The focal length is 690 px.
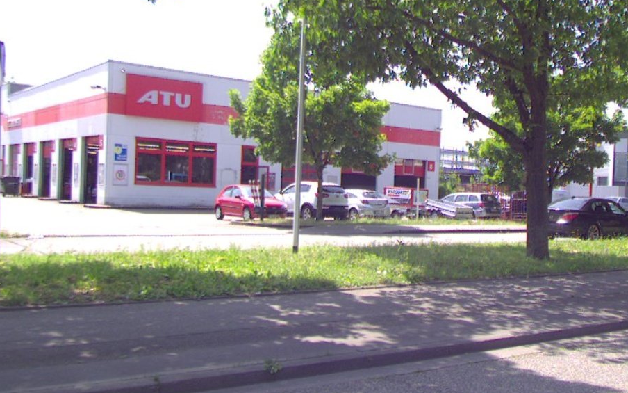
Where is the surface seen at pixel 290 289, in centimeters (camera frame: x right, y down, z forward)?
(-31, 124, 956)

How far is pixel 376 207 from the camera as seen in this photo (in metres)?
29.1

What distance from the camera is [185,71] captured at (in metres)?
37.1

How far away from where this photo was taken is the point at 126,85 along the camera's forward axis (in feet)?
116

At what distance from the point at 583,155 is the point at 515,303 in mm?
25124

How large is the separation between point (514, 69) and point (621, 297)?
565cm

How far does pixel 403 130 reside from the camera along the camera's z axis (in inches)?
1802

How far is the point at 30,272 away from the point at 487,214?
1026 inches

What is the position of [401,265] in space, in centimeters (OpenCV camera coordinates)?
(156, 116, 1199)

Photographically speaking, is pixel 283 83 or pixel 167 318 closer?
pixel 167 318

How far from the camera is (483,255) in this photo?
12.8 meters

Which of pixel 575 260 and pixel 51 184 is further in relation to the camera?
pixel 51 184

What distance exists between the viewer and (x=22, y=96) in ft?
162

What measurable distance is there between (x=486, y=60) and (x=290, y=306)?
900 cm

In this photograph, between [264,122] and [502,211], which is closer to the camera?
[264,122]

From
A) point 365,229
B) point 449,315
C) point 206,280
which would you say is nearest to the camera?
point 449,315

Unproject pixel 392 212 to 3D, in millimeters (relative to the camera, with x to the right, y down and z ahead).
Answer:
(3448, 659, 29477)

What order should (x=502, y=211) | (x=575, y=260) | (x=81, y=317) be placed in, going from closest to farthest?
(x=81, y=317)
(x=575, y=260)
(x=502, y=211)

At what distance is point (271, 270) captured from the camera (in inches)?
413

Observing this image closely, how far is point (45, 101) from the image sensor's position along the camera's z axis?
44.4 m

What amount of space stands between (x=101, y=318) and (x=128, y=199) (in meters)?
29.0

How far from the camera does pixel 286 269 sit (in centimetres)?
1078

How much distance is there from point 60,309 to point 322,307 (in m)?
3.00
